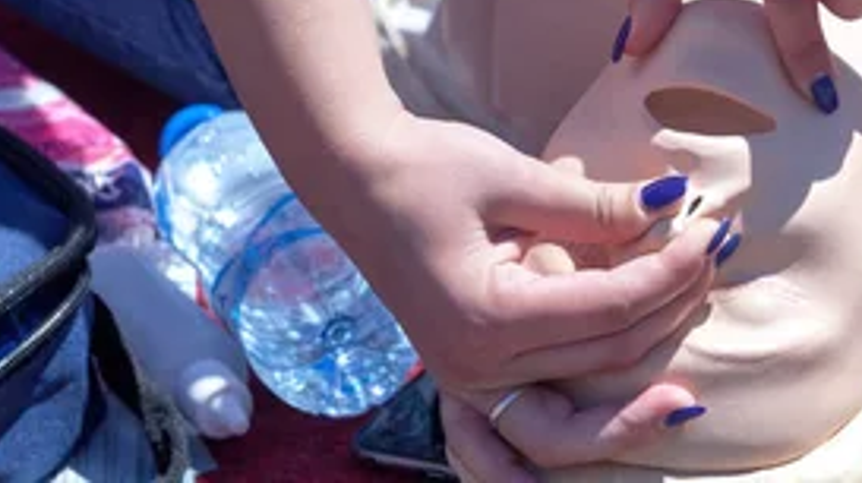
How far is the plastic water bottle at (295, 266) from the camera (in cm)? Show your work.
Endpoints: (165, 124), (371, 408)
Real size ≈ 11.2 cm
Size in the image = sqrt((371 - 165)^2 + (408 - 124)^2) = 351 px
Focal length ≈ 6240 px
Depth = focal length * real size / size in the image = 6240 * 11.2 / 351 = 199.1 cm
